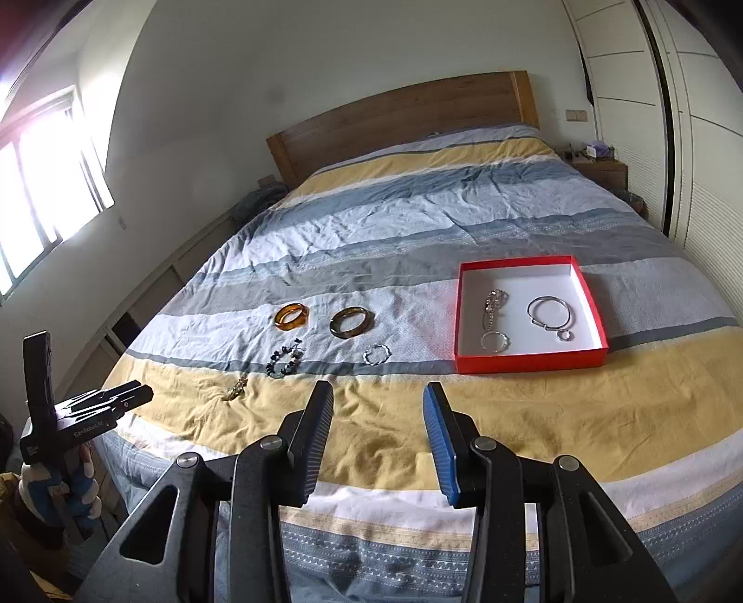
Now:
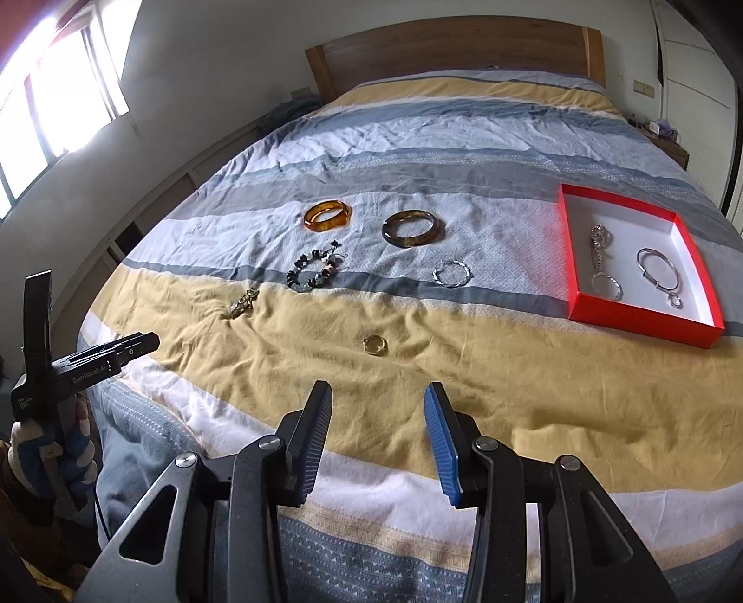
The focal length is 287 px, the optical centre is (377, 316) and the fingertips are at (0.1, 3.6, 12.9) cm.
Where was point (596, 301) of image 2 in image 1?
[474, 359]
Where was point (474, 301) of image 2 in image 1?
[389, 372]
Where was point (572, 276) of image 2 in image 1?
[457, 344]
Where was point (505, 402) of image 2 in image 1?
[407, 436]
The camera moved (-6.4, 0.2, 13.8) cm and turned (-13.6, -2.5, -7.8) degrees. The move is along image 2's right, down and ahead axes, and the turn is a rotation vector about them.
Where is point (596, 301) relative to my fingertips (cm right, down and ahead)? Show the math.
Match in image 1: (474, 359)
Lens distortion: too large to triangulate
Depth ≈ 19.4 cm
Right of the camera ≈ 18.7 cm
Down from the camera ≈ -1.2 cm
From the fingertips = (right, down, depth) - fingertips = (18.7, -1.2, 19.4) - (0.1, 3.6, 12.9) = (18.6, -4.8, 6.5) cm
Between the fingers? no
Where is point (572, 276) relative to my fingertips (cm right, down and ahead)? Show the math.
Match in image 1: (457, 344)
Lens distortion: too large to triangulate
Depth ≈ 22.7 cm
Right of the camera ≈ 18.6 cm
Down from the camera ≈ -3.8 cm
From the fingertips = (right, down, depth) - fingertips = (18.6, -3.8, 22.7) - (0.1, 3.6, 12.9) = (18.5, -7.4, 9.8) cm
Between the fingers? no
